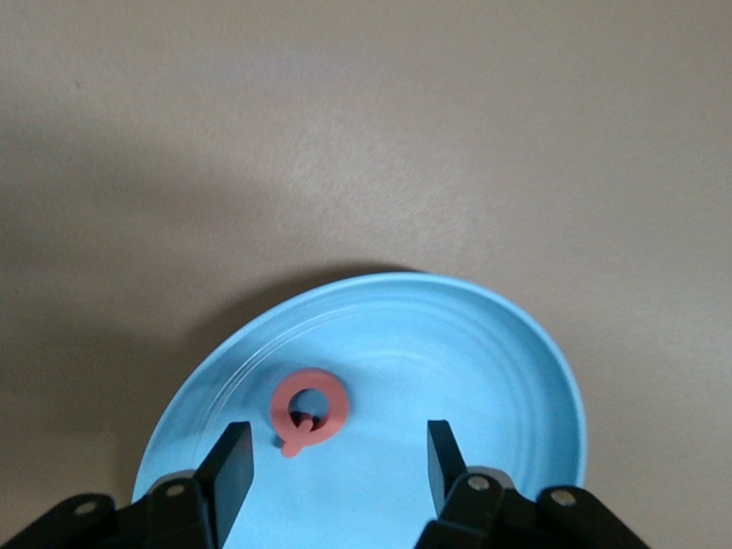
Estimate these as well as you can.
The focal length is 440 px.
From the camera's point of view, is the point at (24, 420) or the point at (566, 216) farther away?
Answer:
point at (566, 216)
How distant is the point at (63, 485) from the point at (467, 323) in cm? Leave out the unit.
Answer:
17.5
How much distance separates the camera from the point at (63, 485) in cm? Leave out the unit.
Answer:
17.1
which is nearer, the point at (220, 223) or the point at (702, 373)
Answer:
point at (220, 223)
